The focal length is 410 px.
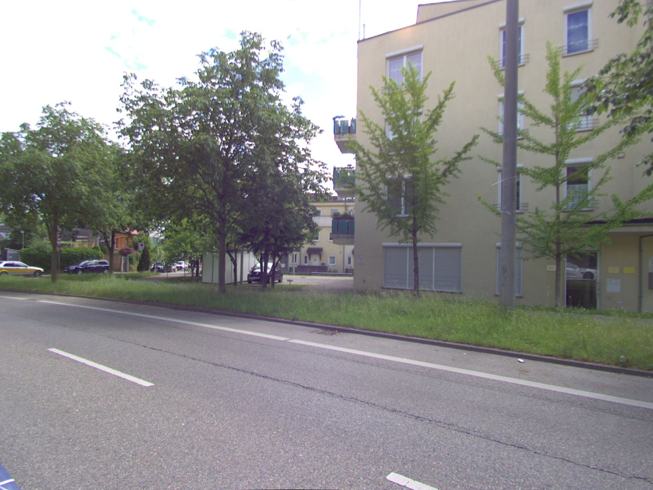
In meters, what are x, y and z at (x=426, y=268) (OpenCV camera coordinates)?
(4.45, 1.00, 18.55)

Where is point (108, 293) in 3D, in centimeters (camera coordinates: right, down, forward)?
(-836, 183, 1507)

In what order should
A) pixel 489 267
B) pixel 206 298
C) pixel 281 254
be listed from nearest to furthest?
pixel 206 298, pixel 489 267, pixel 281 254

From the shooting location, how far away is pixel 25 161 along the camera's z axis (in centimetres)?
1634

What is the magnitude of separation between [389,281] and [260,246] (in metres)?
6.37

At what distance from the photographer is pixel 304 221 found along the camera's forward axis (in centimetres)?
1241

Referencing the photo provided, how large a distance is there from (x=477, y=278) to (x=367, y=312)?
357 inches

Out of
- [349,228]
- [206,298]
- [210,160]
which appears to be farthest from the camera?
[349,228]

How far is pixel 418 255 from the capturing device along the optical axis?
1878 cm

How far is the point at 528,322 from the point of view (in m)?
8.54

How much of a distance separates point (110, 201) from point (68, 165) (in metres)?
4.18

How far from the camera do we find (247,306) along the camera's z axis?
11.3 meters

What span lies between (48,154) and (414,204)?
15.4 meters

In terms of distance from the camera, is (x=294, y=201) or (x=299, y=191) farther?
(x=294, y=201)

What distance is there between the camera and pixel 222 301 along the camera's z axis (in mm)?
12558

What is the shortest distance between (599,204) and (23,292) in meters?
24.0

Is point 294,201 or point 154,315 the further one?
point 294,201

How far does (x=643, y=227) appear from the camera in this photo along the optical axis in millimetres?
13748

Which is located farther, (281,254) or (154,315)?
(281,254)

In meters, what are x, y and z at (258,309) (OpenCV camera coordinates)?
(-1.86, 1.71, 10.98)

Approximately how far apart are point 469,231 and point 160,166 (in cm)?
1249

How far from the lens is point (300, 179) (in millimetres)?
11950

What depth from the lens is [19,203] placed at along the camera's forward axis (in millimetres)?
17133
